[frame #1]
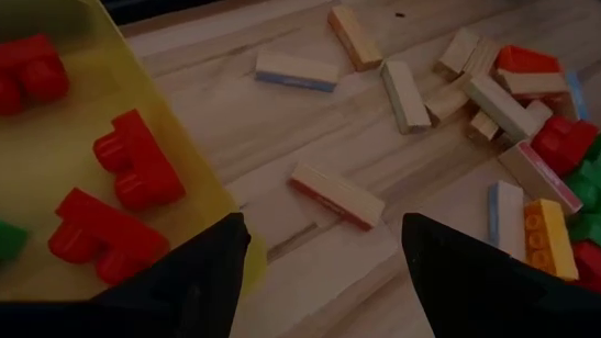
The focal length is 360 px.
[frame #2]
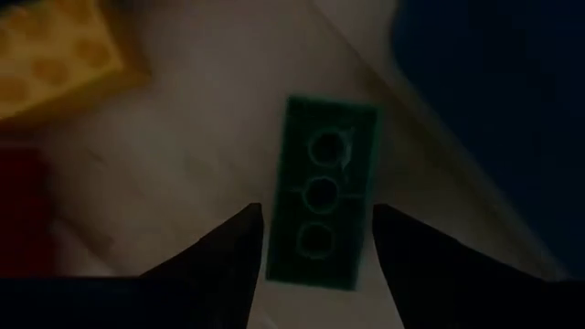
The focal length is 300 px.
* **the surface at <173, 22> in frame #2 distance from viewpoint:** 0.12m
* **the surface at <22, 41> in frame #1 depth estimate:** 0.25m
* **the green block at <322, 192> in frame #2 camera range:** 0.11m
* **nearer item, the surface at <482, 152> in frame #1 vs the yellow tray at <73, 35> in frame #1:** The yellow tray at <73, 35> in frame #1
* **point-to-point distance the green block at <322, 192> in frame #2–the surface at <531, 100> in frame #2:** 0.10m
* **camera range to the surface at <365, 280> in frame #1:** 0.27m
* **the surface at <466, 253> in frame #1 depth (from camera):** 0.08m
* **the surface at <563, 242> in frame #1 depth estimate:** 0.28m
